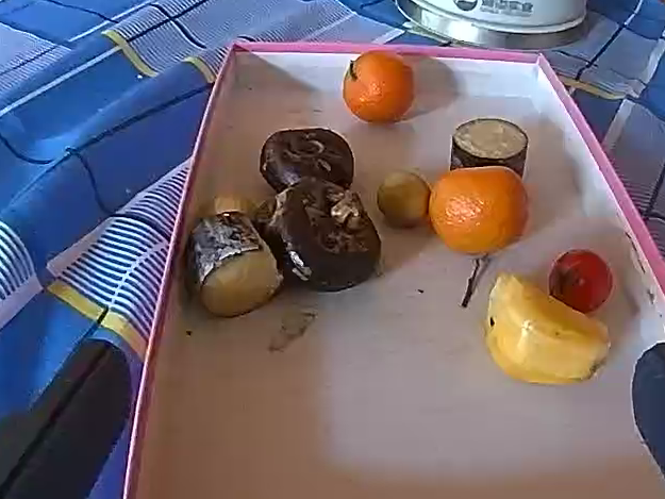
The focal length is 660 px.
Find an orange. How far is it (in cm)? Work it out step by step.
Position in the image: (477, 206)
Opposite edges: (428, 210), (527, 210)
Apparent size = 527 - 428 = 99 px
Real size ≈ 4.0 cm
Distance = focal length · real size / apparent size = 660 · 4.0 / 99 = 26.7 cm
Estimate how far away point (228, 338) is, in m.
0.229
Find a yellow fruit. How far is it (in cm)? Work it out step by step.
Position in the image: (535, 336)
Opposite edges: (517, 378), (560, 302)
Apparent size = √((560 - 517)² + (378 - 302)²) = 87 px
Real size ≈ 3.0 cm
Distance = focal length · real size / apparent size = 660 · 3.0 / 87 = 22.8 cm
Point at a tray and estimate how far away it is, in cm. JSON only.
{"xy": [364, 461], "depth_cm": 19.3}
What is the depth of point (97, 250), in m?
0.259
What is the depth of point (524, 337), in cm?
21.2
